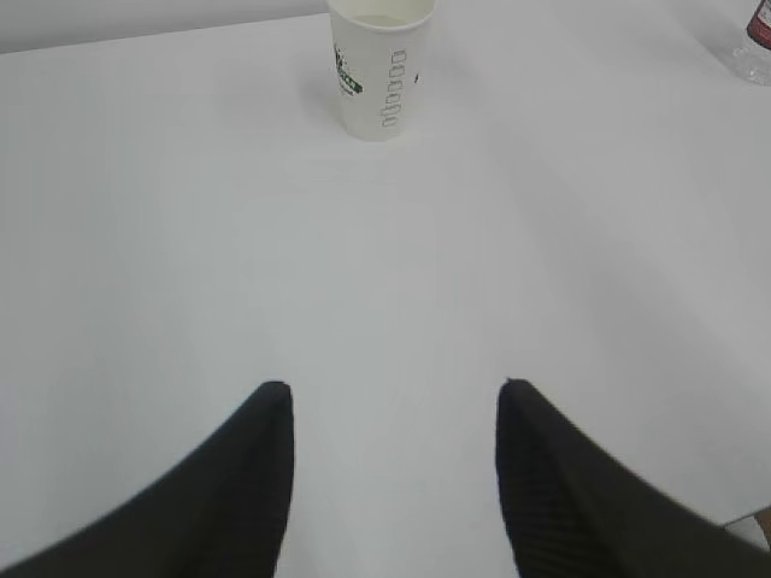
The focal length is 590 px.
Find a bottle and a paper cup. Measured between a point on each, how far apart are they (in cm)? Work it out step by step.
Bottle: at (753, 57), depth ≈ 58.6 cm
Paper cup: at (378, 35), depth ≈ 42.8 cm
Gap across the image ≈ 36.8 cm
Depth gap = 58.6 − 42.8 = 15.8 cm
Total distance = √(gap across the image² + depth gap²) = √(36.8² + 15.8²) = 40.0 cm
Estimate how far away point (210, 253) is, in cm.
43.7
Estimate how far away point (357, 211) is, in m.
0.47
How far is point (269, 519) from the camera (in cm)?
10.0
